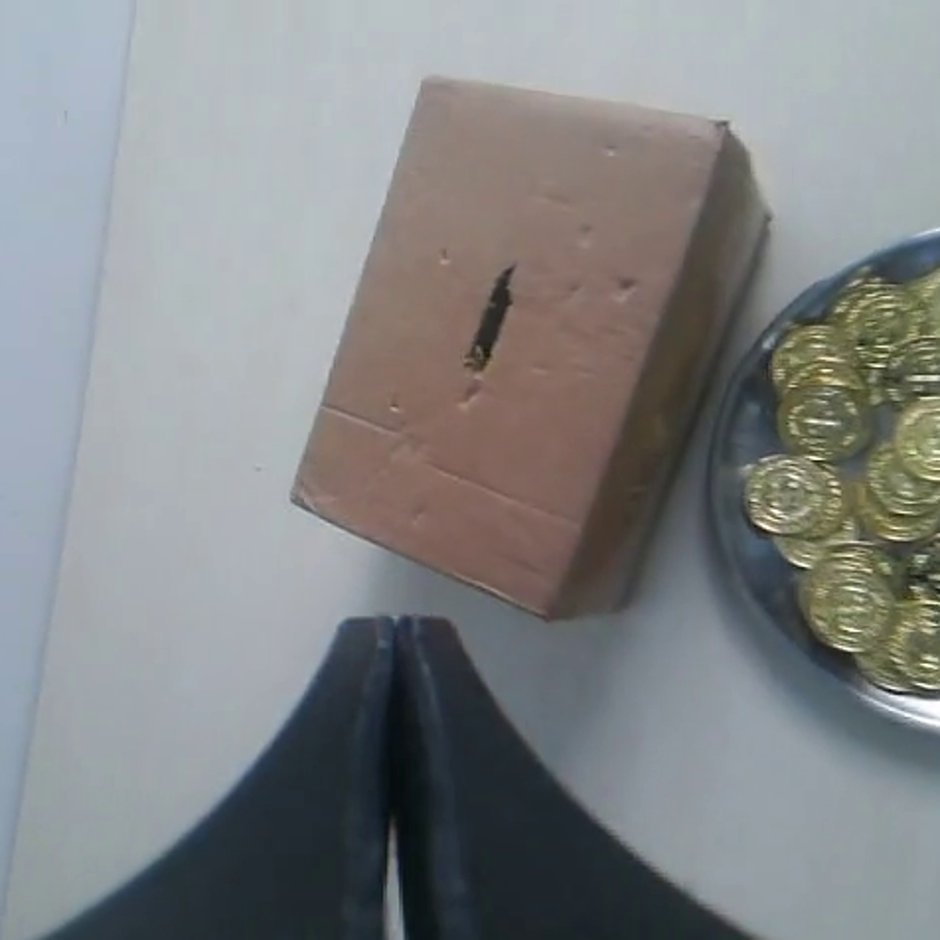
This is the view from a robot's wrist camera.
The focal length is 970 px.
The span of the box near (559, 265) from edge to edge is 15.8 centimeters.
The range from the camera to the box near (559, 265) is 37.8 centimeters.
